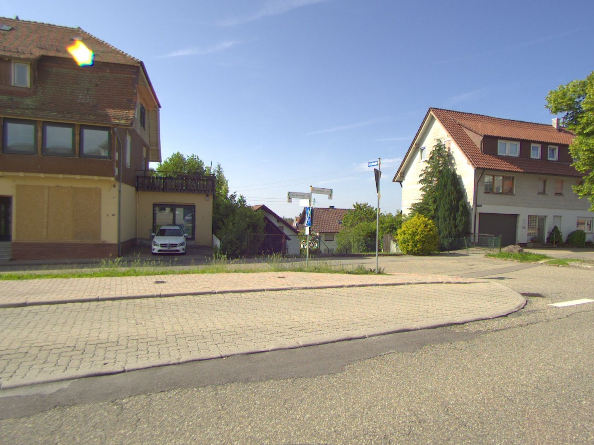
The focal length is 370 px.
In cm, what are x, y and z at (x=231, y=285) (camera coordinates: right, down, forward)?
(-132, 123, 738)

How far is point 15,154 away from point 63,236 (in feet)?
14.0

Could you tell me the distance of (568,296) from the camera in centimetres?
832

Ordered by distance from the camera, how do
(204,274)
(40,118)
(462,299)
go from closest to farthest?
(462,299) → (204,274) → (40,118)

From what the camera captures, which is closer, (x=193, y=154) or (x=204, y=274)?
(x=204, y=274)

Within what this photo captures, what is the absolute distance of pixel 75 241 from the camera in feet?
61.8

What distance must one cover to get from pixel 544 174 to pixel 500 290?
2509 centimetres

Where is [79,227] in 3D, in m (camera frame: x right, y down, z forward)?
(-11.21, 0.23, 18.96)

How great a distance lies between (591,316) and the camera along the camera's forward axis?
637 centimetres

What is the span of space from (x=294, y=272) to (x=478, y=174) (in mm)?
22260

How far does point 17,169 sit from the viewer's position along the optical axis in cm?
1778

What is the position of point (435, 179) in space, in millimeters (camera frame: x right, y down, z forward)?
(11171, -3320, 29409)

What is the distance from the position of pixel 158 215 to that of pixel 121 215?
190 inches

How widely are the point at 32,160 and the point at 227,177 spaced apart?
2390 cm

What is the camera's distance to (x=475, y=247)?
83.2 ft

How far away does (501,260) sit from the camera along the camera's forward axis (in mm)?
18770

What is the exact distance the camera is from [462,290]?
27.9 ft

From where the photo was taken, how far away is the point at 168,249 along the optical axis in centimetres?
1987

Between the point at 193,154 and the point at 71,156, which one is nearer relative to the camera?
the point at 71,156

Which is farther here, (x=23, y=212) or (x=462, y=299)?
(x=23, y=212)

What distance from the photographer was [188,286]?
7229 mm

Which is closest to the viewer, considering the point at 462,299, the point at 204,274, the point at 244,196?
the point at 462,299

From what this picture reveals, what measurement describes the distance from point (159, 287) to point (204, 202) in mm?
18955
